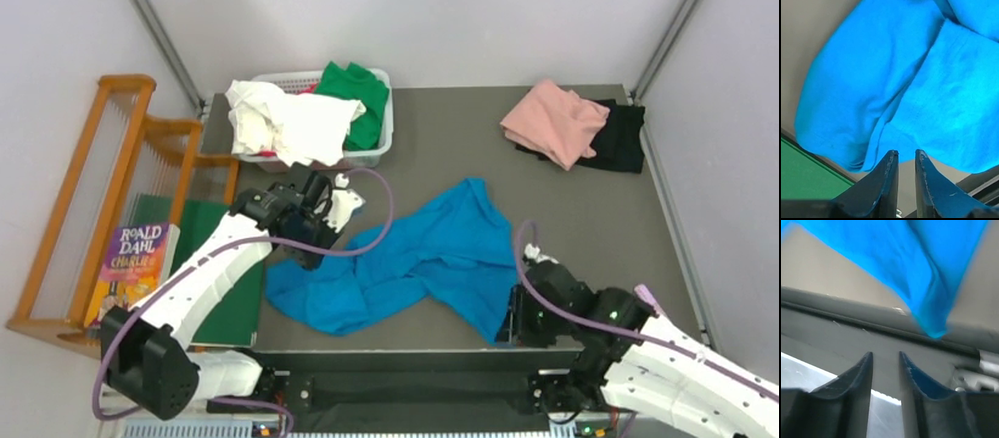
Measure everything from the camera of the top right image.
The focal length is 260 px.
remaining stroke from the gripper tips to the blue cloth near 955,69:
8.8cm
the blue cloth near 955,69 lateral position vs fingertips:
4.0cm right
